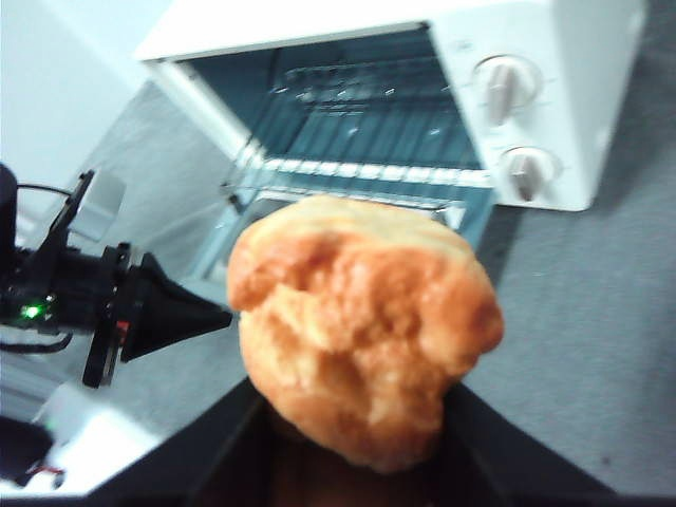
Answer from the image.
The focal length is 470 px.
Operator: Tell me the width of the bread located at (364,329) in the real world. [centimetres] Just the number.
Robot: 4.7
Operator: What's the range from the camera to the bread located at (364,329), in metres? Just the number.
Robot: 0.078
